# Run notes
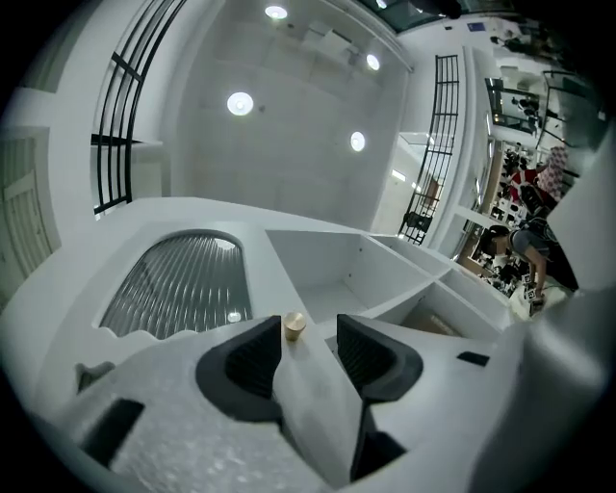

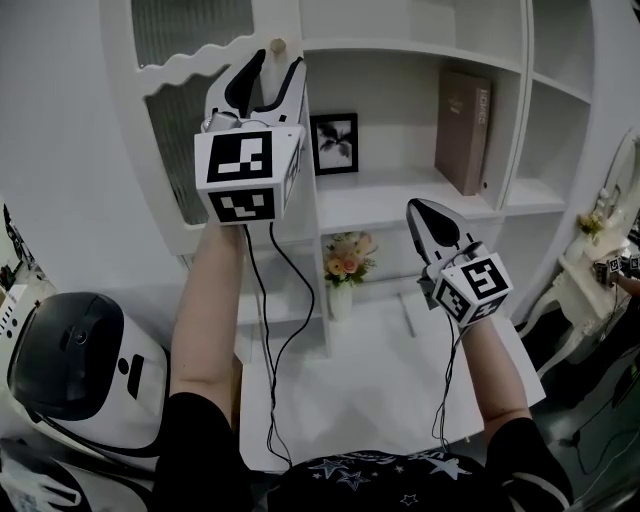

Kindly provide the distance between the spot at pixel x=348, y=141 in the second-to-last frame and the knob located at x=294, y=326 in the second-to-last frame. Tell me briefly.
About 220.2 inches apart.
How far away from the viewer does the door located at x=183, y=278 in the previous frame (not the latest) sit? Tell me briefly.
Around 6.2 inches.
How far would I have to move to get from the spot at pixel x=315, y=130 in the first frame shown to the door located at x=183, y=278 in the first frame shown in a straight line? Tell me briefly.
Looks like 201.0 inches.
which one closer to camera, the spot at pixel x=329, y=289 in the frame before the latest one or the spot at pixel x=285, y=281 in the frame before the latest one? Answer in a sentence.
The spot at pixel x=285, y=281 in the frame before the latest one sits closer.
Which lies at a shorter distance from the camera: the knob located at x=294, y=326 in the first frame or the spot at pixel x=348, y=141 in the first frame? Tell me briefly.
That's the knob located at x=294, y=326 in the first frame.
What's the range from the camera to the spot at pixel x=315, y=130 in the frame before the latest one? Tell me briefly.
It's 148.5 inches away.
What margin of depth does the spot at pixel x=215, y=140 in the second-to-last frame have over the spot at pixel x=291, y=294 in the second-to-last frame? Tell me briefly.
Depth difference is 108.9 inches.
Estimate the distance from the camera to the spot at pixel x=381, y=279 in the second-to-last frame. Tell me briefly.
About 18.9 inches from the camera.
